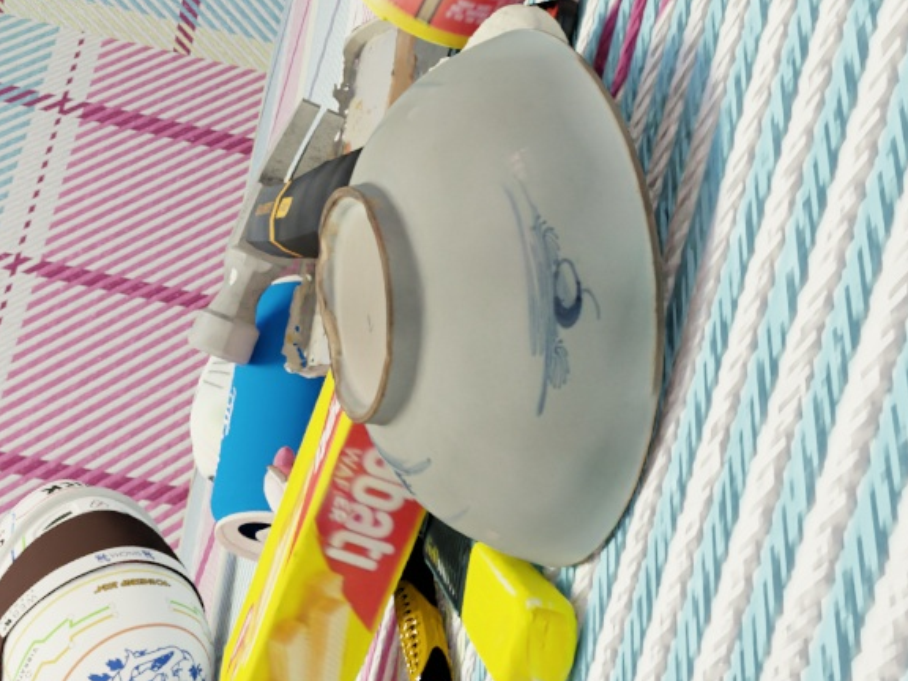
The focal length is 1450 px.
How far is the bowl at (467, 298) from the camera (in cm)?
40.5
